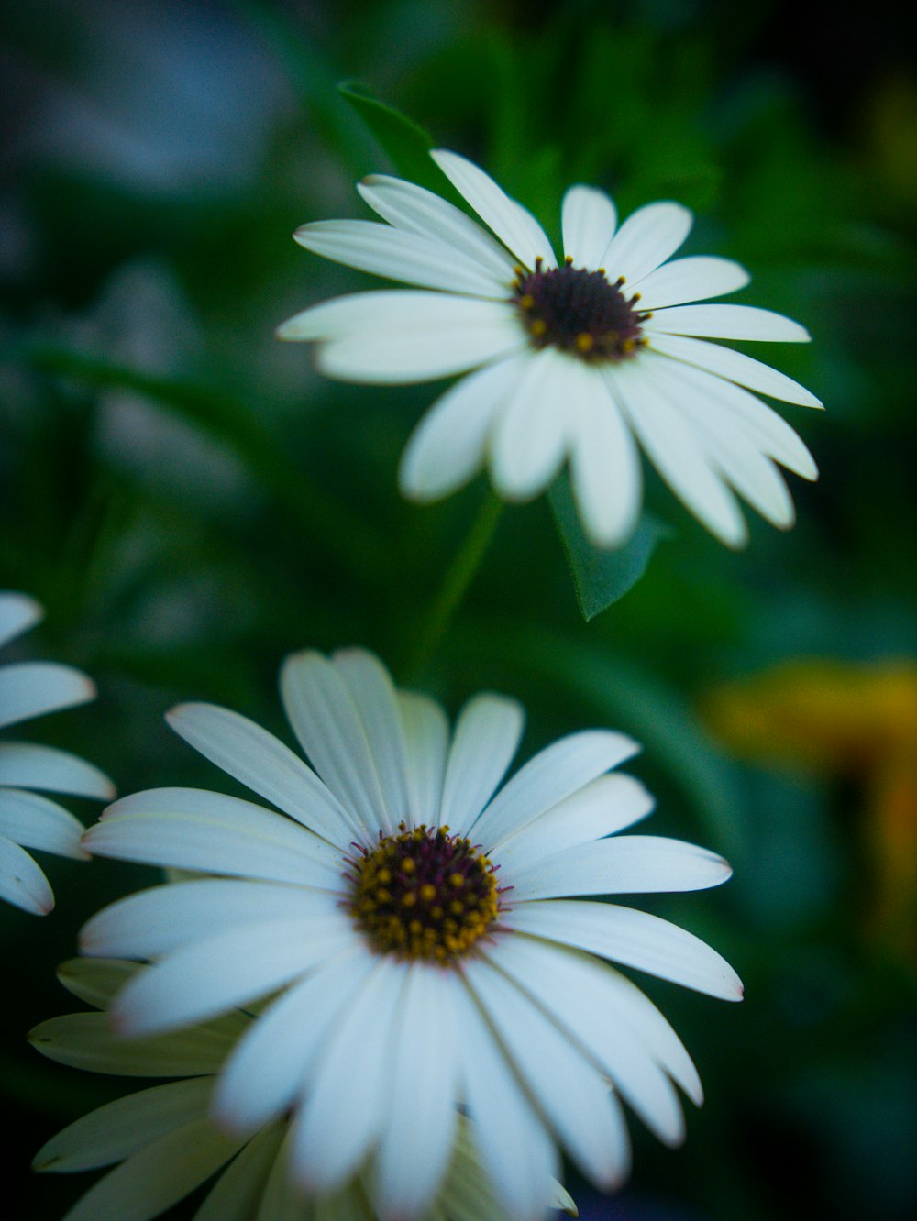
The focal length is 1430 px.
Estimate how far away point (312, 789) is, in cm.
14.0
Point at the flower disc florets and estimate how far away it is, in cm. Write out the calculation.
Location: (424, 894)
Edge pixels: (347, 875), (498, 905)
Apparent span = √((498 - 347)² + (905 - 875)²) = 154 px
True span ≈ 1.5 cm
Depth = focal length × true span / apparent span = 1430 × 1.5 / 154 = 13.9 cm
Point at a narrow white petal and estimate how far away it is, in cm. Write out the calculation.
Location: (213, 838)
Edge pixels: (100, 820), (339, 860)
Apparent span = √((339 - 100)² + (860 - 820)²) = 242 px
True span ≈ 2.2 cm
Depth = focal length × true span / apparent span = 1430 × 2.2 / 242 = 13.0 cm
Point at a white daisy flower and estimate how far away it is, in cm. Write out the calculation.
Location: (563, 352)
Edge pixels: (295, 238), (812, 462)
Apparent span = √((812 - 295)² + (462 - 238)²) = 563 px
True span ≈ 5.2 cm
Depth = focal length × true span / apparent span = 1430 × 5.2 / 563 = 13.2 cm
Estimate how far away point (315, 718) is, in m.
0.14
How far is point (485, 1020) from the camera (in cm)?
12.5
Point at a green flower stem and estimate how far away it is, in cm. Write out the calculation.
Location: (455, 584)
Edge pixels: (411, 674), (498, 499)
Apparent span = √((498 - 411)² + (674 - 499)²) = 195 px
True span ≈ 2.2 cm
Depth = focal length × true span / apparent span = 1430 × 2.2 / 195 = 16.1 cm
